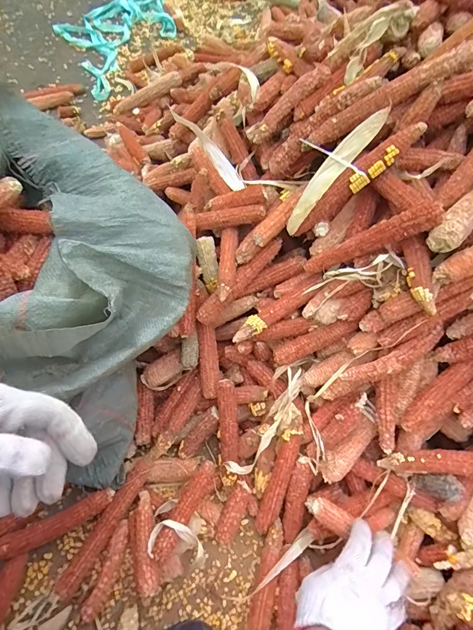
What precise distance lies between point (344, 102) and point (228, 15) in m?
1.315

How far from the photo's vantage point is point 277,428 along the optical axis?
53.9 centimetres

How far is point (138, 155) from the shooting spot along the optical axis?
812 millimetres

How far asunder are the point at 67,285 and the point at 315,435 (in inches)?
15.03

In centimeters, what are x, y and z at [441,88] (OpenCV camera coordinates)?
(26.4, -29.2, 47.2)

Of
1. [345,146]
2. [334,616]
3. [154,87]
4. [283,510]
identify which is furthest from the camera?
[154,87]

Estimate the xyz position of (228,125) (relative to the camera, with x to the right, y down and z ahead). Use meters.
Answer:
(-0.013, -0.322, 0.618)

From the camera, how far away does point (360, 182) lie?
477 millimetres

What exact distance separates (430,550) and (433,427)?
16.2 centimetres

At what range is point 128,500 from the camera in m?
0.521

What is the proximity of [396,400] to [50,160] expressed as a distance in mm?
559

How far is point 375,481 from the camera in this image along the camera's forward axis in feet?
1.672

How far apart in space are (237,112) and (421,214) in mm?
414

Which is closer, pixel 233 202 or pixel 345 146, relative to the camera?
pixel 345 146

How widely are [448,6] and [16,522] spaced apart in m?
0.983

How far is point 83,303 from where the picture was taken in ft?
1.265

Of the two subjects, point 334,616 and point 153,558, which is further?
point 153,558

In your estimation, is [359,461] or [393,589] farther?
[359,461]

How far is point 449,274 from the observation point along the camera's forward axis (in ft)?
1.392

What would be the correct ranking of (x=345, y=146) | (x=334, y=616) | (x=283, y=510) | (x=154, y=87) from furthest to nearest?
1. (x=154, y=87)
2. (x=283, y=510)
3. (x=345, y=146)
4. (x=334, y=616)

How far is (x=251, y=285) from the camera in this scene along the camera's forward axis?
22.60 inches

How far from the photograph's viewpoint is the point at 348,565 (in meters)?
0.400

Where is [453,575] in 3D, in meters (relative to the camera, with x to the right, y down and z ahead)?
(0.277, 0.333, 0.468)
